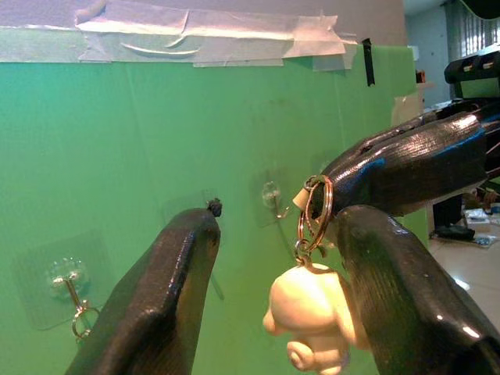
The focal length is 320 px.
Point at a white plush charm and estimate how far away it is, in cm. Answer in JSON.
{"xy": [308, 301], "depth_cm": 9.7}
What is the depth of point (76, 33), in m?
0.215
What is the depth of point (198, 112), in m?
0.272
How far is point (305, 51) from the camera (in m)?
0.347
